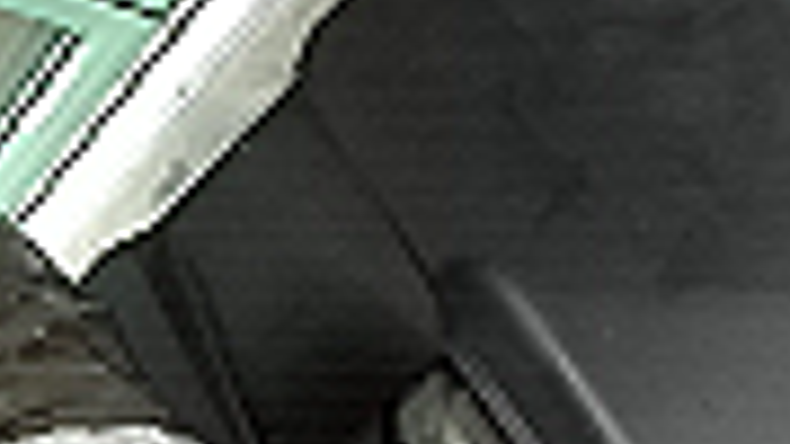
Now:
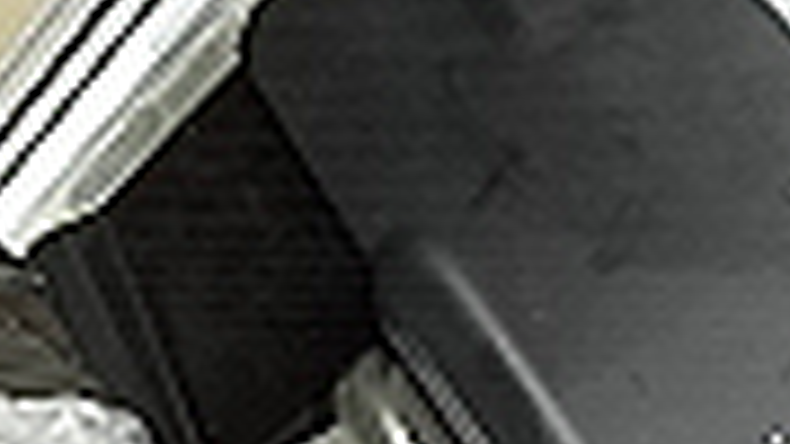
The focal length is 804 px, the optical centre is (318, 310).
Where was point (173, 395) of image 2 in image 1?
[235, 410]
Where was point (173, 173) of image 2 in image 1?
[229, 189]
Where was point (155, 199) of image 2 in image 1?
[213, 214]
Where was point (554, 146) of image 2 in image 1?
[619, 165]
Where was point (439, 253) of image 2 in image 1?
[501, 273]
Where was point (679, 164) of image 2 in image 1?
[748, 184]
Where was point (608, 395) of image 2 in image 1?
[674, 416]
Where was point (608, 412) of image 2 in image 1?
[674, 434]
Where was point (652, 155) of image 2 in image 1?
[720, 175]
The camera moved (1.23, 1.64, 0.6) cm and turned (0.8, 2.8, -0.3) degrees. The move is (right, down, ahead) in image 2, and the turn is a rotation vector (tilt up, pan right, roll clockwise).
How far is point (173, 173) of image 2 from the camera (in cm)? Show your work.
Same point in image 1: (229, 189)
Lens distortion: small
With the camera's turn undone = (229, 189) rotated by (-0.8, -2.8, 0.3) degrees = (190, 199)
Shift in y = 199 - 173 = 26 px
Pixels from centre = 199 - 310 = -111 px
Depth = (focal length * move down - pixels from centre * move ahead) / shift = (804 * 1.64 - (-111) * 0.6) / 26 = (1318.56 - (-66.6)) / 26 = 1385.16 / 26 = 53.3 cm
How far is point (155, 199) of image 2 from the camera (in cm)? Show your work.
Same point in image 1: (213, 214)
Lens distortion: small
With the camera's turn undone = (213, 214) rotated by (-0.8, -2.8, 0.3) degrees = (173, 224)
Shift in y = 224 - 199 = 25 px
Pixels from centre = 224 - 310 = -86 px
Depth = (focal length * move down - pixels from centre * move ahead) / shift = (804 * 1.64 - (-86) * 0.6) / 25 = (1318.56 - (-51.6)) / 25 = 1370.16 / 25 = 54.8 cm
